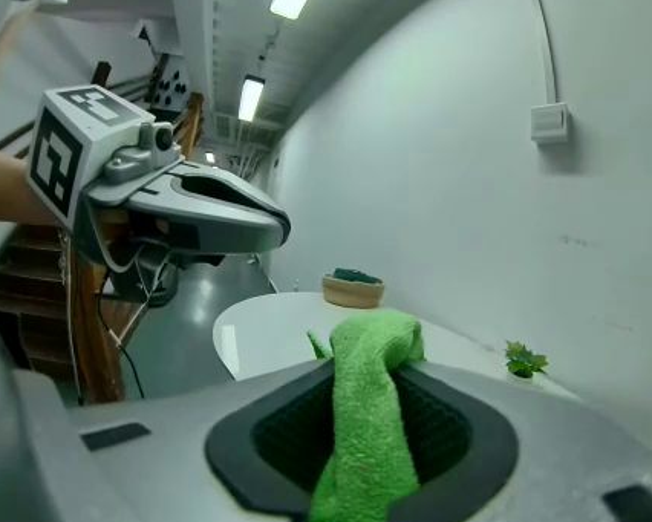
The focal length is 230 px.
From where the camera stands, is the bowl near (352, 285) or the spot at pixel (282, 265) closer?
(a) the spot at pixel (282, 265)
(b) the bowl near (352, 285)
(b)
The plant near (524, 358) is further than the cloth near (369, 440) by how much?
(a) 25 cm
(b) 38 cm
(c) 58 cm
(a)
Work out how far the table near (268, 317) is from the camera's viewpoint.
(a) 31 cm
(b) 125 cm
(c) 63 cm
(c)
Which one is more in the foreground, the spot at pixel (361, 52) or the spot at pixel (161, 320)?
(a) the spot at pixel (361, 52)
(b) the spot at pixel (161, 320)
(a)
